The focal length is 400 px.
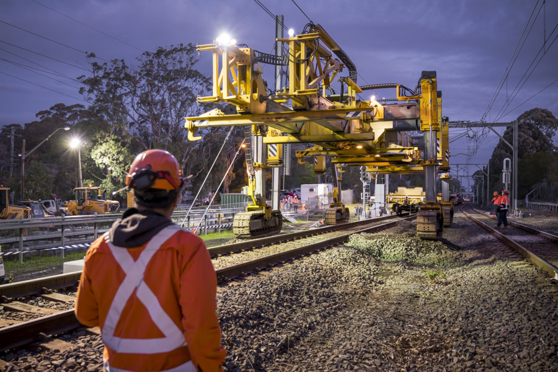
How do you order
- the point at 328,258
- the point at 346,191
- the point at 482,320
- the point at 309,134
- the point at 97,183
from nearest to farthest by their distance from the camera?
the point at 482,320 → the point at 328,258 → the point at 309,134 → the point at 97,183 → the point at 346,191

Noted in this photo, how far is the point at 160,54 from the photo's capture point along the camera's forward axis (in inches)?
1358

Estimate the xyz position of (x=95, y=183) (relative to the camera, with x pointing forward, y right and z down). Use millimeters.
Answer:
(35188, -16046, -244)

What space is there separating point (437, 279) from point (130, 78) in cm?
3140

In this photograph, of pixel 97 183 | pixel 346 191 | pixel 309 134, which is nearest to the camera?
pixel 309 134

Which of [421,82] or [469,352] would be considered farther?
[421,82]

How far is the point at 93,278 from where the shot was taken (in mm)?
2004

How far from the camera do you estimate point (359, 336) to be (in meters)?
5.19

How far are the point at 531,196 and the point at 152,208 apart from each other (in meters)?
63.8

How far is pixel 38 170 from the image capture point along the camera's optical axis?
34.1m

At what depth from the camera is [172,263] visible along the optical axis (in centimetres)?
187

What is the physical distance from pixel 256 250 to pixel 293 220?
14.5 metres

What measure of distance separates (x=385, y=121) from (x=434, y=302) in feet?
24.6

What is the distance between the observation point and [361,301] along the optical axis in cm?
718

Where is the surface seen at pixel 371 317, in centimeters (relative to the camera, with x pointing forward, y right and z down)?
(605, 138, 197)

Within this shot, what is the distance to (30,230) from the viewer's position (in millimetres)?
15891

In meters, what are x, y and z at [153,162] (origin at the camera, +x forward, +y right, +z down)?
(2.06, -0.64, -0.12)

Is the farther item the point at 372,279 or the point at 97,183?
the point at 97,183

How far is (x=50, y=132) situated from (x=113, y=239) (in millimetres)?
55322

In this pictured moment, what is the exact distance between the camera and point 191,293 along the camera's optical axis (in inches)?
73.0

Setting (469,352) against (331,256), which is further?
(331,256)

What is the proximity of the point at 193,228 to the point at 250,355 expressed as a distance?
44.5ft

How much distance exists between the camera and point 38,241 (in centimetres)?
1631
